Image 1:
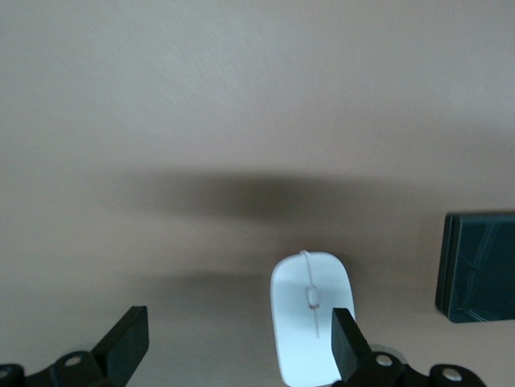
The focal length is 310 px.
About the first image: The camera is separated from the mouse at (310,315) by 230 mm.
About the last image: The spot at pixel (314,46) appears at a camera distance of 199 mm.
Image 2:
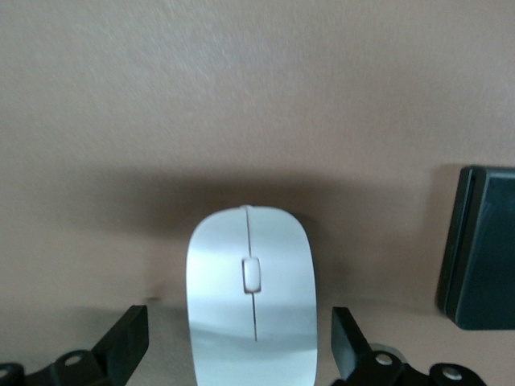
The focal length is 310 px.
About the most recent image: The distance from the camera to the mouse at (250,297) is 136 mm.
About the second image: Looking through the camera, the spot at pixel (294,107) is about 140 mm away.
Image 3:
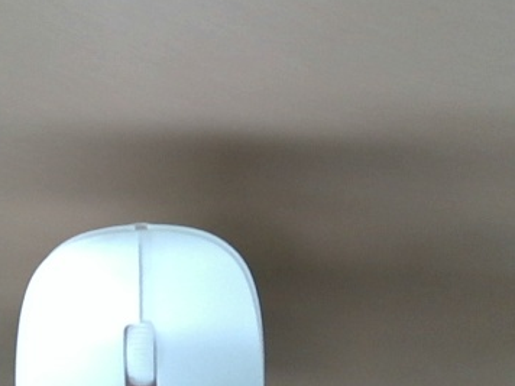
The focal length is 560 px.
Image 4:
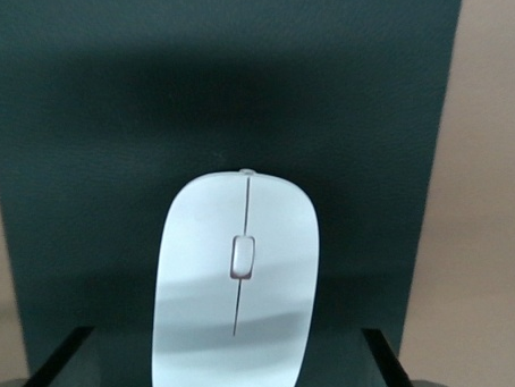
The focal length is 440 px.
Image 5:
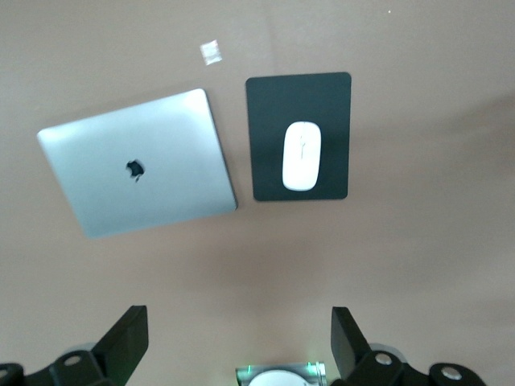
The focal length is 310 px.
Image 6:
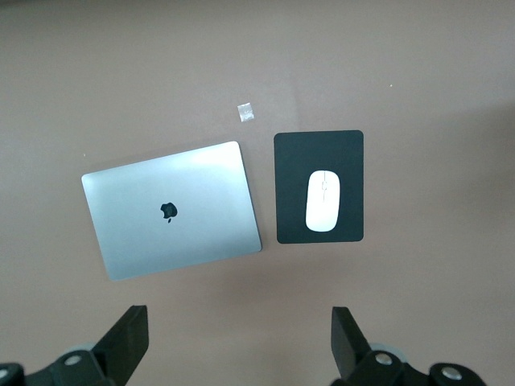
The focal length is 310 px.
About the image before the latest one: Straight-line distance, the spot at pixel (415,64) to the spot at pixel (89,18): 493 mm.
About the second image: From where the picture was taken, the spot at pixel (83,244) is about 145 mm away.
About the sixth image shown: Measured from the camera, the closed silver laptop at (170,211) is 579 mm away.
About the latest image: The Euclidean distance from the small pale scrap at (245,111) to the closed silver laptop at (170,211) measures 229 mm.
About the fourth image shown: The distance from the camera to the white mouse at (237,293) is 177 mm.
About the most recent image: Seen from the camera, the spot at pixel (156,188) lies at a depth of 574 mm.
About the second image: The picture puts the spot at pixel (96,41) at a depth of 126 mm.
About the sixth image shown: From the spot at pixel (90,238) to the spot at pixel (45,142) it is 200 mm.
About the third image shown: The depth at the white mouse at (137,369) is 121 mm.
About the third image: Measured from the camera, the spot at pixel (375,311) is 270 mm away.
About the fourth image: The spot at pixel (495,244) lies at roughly 190 mm from the camera.
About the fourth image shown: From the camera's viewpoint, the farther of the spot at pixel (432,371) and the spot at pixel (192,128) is the spot at pixel (432,371).
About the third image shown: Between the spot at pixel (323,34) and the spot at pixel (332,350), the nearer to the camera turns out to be the spot at pixel (323,34).
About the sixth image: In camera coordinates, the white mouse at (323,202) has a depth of 577 mm.
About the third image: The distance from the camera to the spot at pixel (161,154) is 238 mm.
